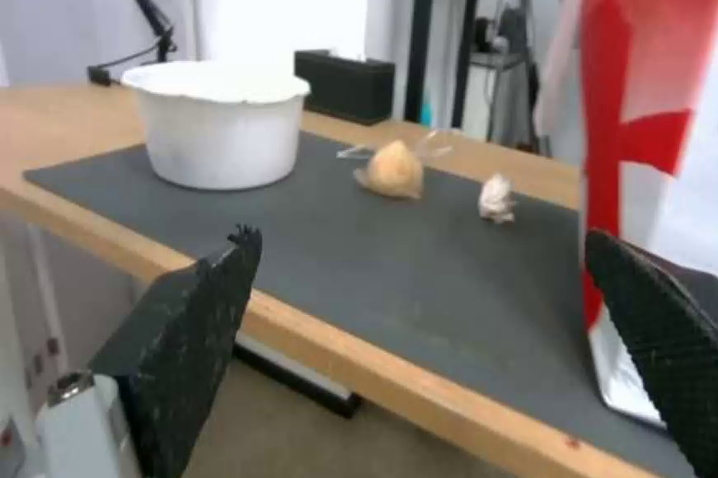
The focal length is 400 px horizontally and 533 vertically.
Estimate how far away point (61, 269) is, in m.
1.05
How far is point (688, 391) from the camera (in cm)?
8.4
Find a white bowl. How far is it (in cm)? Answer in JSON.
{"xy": [219, 122], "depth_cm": 45.4}
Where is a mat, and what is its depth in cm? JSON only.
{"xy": [371, 259], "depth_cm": 41.9}
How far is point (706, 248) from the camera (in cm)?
24.2
